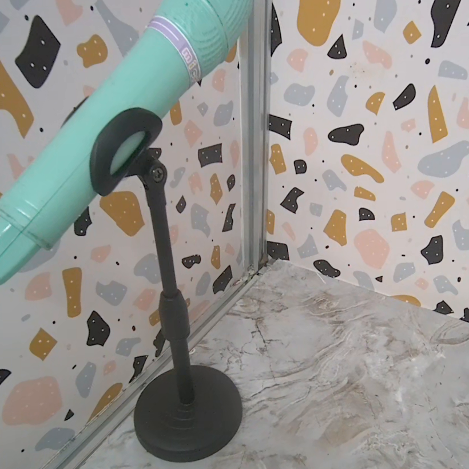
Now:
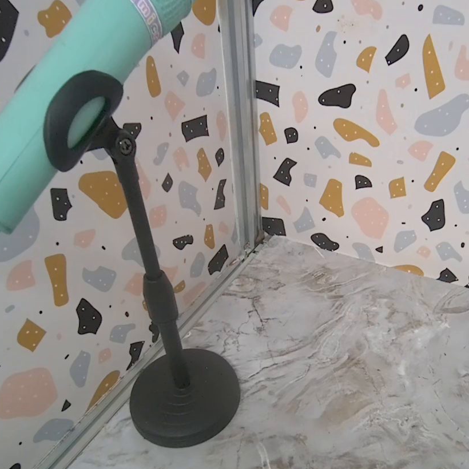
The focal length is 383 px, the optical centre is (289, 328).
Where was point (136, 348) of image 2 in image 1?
[139, 361]
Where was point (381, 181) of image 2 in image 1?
[383, 215]
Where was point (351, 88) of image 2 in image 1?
[359, 128]
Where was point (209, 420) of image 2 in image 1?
[212, 436]
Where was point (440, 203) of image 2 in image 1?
[439, 239]
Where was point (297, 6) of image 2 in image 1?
[312, 51]
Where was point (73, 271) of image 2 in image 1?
[87, 284]
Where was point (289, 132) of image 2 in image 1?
[298, 164]
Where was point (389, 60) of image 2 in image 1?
[396, 106]
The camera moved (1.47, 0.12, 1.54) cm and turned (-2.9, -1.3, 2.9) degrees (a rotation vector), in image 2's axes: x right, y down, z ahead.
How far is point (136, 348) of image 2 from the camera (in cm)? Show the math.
Same point in image 1: (139, 361)
Lens distortion: small
Without the rotation = (139, 361) rotated by (2.9, 1.3, -2.9) degrees = (151, 349)
Parallax in x = 151 − 136 = 15 px
Pixels from centre = 151 − 289 = -138 px
Depth = (focal length × move right − pixels from centre × move ahead) / parallax = (383 × 1.47 − (-138) × 1.54) / 15 = (563.01 − (-212.52)) / 15 = 775.53 / 15 = 51.7 cm
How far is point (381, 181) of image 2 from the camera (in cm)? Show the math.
Same point in image 1: (383, 215)
Lens distortion: small, but non-square pixels can throw off triangulation
Depth ≈ 53.1 cm
